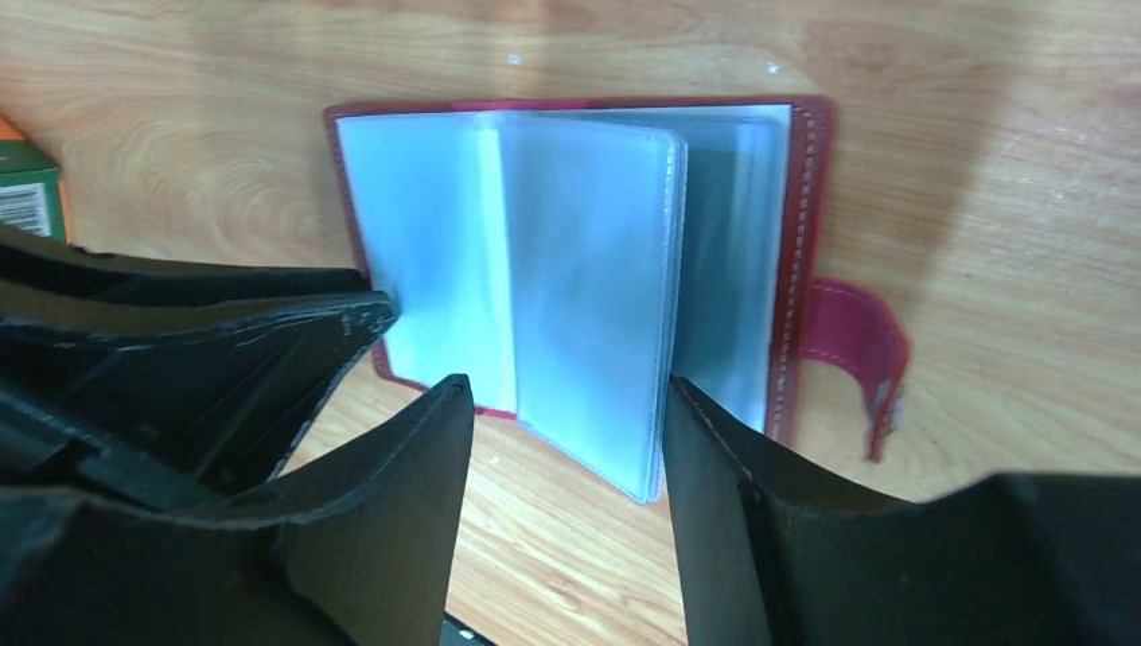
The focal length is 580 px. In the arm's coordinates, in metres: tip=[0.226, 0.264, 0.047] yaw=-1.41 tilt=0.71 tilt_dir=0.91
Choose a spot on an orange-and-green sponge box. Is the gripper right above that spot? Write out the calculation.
Orange-and-green sponge box: pixel (34, 194)
Going straight down, the gripper lands at: (568, 369)
Gap right in the picture ≈ -0.338 m
Gap up in the picture ≈ 0.025 m
Picture right, in the arm's axes = (cos(yaw), sin(yaw)) = (cos(-1.41), sin(-1.41)) = (0.160, -0.987)
Picture up, in the arm's axes = (-sin(yaw), cos(yaw)) = (0.987, 0.160)
Move = gap right × picture right + gap up × picture up = -0.338 × (0.160, -0.987) + 0.025 × (0.987, 0.160) = (-0.029, 0.338) m
Goal = tip + move = (0.226, 0.264) + (-0.029, 0.338) = (0.197, 0.602) m
Length of the move = √((-0.029)² + 0.338²) = 0.339 m
Lined up (within 0.02 m)? 0.339 ≥ 0.02, so no
